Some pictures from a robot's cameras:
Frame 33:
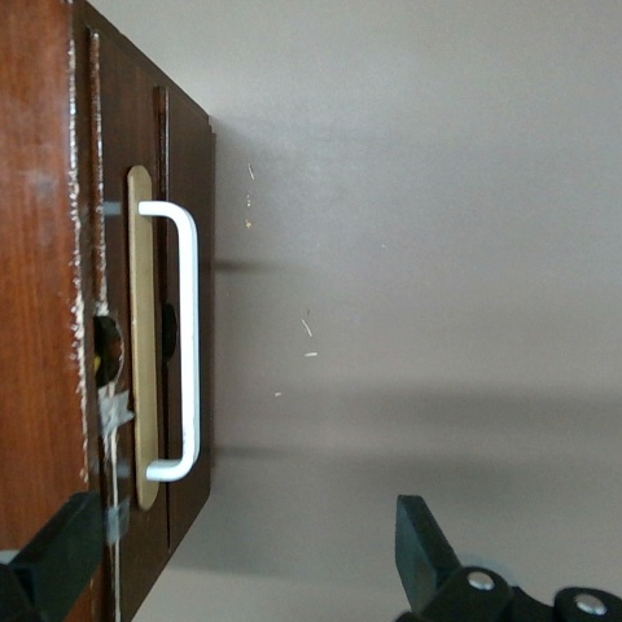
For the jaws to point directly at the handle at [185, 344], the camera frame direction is up.
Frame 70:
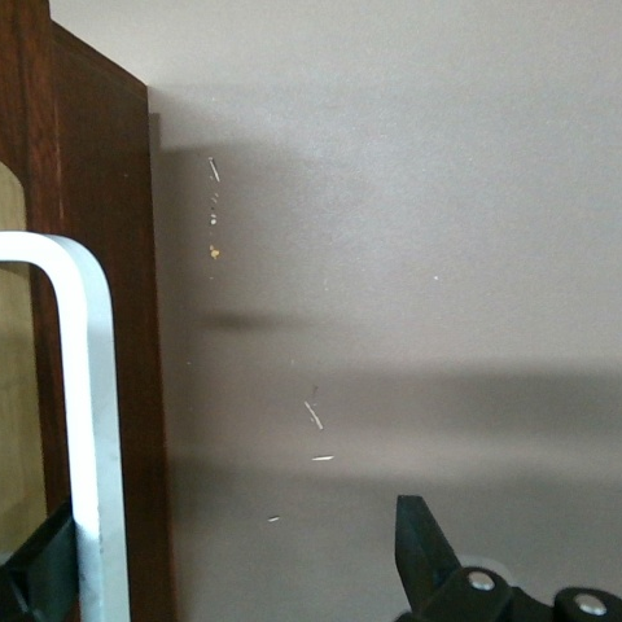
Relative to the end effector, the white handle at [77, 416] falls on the left.
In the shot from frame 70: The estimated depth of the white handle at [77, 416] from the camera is 12 centimetres.
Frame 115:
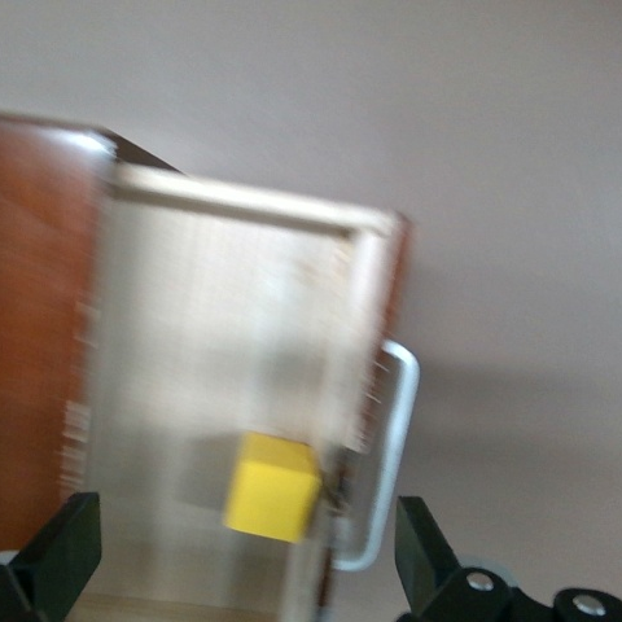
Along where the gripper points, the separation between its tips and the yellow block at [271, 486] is 14 centimetres.
